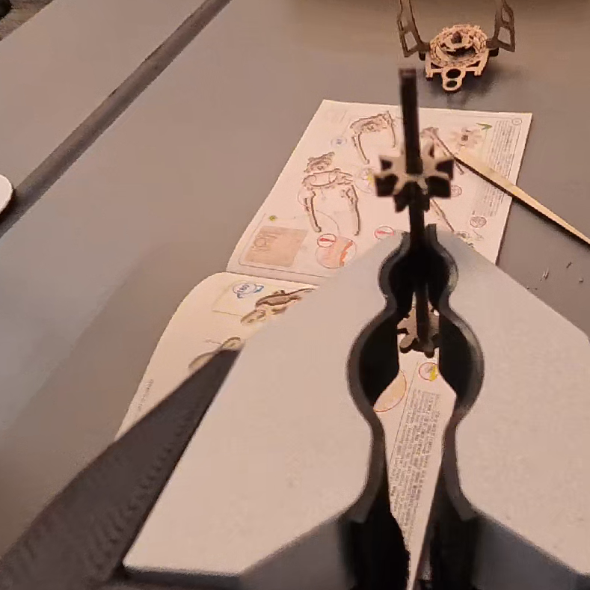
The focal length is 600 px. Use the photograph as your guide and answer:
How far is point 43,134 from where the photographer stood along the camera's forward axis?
0.472 metres

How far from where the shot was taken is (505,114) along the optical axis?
1.173ft

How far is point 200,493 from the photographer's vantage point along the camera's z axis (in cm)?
7.8

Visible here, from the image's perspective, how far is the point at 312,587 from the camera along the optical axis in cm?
7.1

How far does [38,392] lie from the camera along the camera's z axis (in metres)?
0.323

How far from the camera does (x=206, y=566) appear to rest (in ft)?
0.226
